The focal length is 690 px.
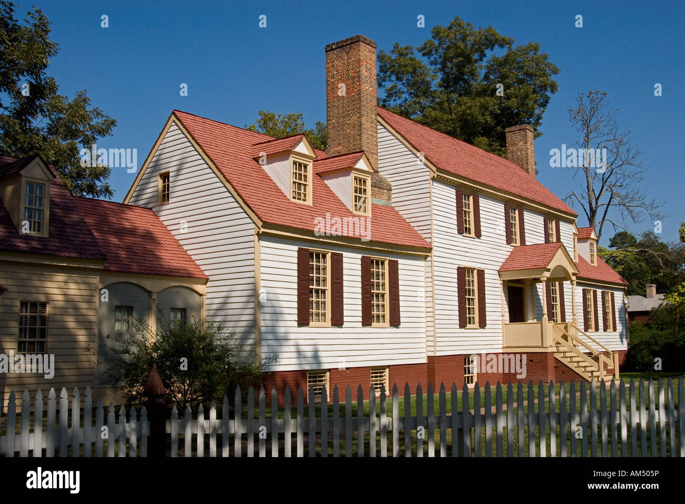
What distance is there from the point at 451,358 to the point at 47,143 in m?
20.2

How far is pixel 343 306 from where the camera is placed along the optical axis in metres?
19.9

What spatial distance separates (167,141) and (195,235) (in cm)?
349

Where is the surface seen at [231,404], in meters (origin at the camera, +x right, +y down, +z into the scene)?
(-2.25, 3.09, 13.99)

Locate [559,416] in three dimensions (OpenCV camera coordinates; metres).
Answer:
(2.55, 1.93, 8.09)

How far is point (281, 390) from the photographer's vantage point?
1789cm

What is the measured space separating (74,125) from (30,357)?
2024 centimetres

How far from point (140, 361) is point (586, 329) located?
26847mm

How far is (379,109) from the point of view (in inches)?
1040

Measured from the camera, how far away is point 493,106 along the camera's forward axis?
146 ft

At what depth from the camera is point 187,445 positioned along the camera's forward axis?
6.87 m

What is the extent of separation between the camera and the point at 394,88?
46719 mm

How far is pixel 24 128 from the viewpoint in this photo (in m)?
31.1

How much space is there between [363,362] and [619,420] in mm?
12232

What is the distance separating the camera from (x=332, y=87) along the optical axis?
24.3 m

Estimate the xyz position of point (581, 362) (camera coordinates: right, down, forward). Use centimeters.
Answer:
(913, 421, 2625)

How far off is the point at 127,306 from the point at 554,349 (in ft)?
53.2

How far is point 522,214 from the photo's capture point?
29.8 m
